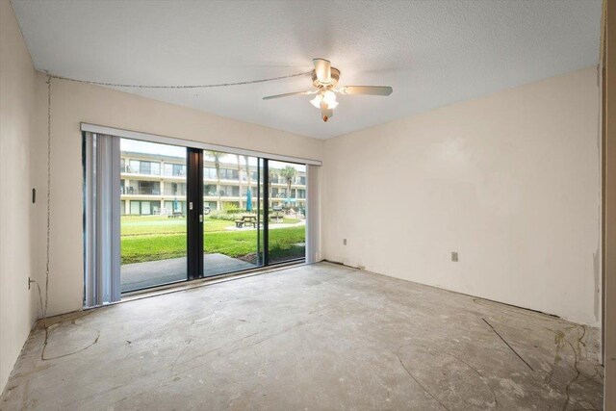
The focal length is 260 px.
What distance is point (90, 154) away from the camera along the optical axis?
2900 millimetres

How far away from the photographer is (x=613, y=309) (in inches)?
40.5

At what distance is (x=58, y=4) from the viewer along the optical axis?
5.81 ft

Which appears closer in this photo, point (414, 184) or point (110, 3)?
point (110, 3)

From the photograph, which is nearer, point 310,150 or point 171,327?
point 171,327

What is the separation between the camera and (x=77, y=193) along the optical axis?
2838 mm

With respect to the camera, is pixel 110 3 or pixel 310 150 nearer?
pixel 110 3

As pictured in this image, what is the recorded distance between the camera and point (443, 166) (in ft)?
11.9

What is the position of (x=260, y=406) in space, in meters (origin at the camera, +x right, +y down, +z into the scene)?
(-0.28, 1.19, 1.52)

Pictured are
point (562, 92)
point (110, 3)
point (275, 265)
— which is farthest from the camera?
point (275, 265)

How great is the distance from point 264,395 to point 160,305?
1989mm

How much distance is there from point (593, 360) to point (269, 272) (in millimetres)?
3773

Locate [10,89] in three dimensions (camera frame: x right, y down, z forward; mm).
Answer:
(-2106, -817, 1819)

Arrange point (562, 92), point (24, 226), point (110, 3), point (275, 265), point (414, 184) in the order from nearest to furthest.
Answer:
point (110, 3), point (24, 226), point (562, 92), point (414, 184), point (275, 265)

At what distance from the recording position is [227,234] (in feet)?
25.3

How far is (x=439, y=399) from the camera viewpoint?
157 cm

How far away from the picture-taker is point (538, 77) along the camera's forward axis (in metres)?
2.74

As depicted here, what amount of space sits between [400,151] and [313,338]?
121 inches

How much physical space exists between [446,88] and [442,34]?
109cm

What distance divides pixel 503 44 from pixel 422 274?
293 centimetres

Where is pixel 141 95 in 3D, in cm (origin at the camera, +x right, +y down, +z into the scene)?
(-209, -137, 322)

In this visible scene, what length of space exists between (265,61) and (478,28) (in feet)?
5.85

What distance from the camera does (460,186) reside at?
3457mm
